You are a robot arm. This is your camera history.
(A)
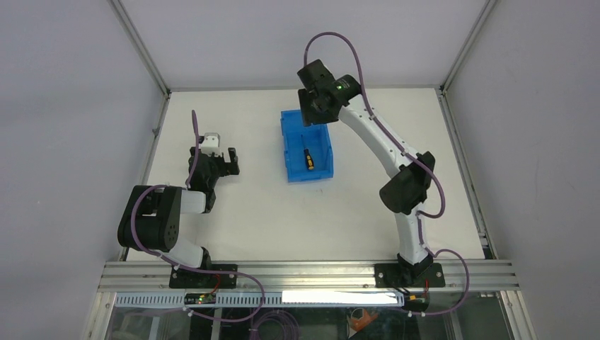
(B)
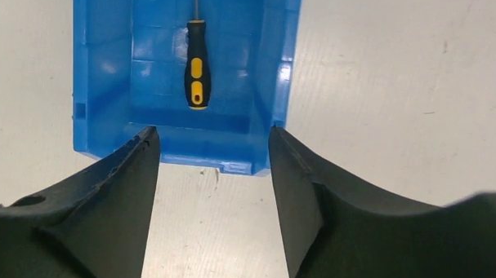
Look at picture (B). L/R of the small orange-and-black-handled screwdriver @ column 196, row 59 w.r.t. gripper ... left
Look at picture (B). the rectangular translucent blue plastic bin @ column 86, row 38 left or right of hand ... left
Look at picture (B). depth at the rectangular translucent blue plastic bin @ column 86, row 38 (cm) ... 23.9
